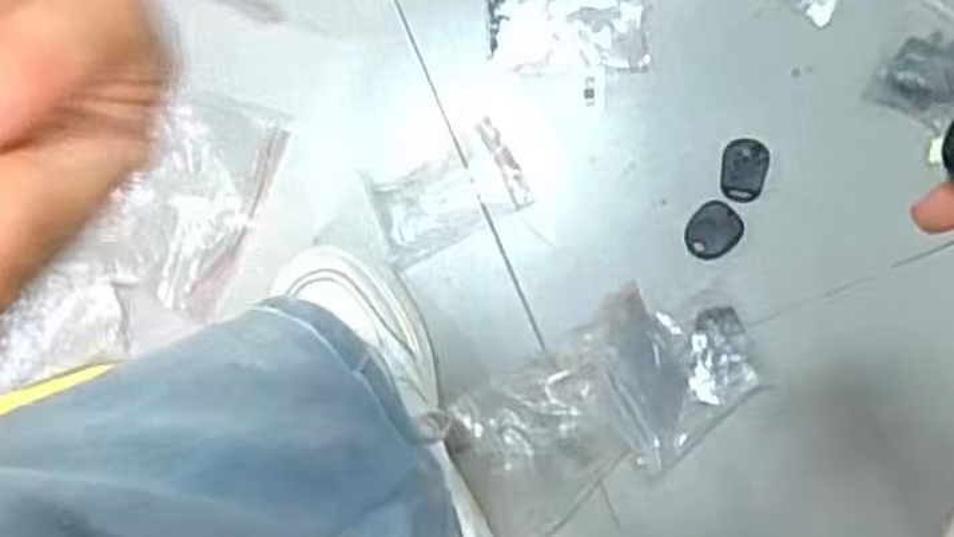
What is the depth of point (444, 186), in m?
0.628
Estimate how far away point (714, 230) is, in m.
0.616
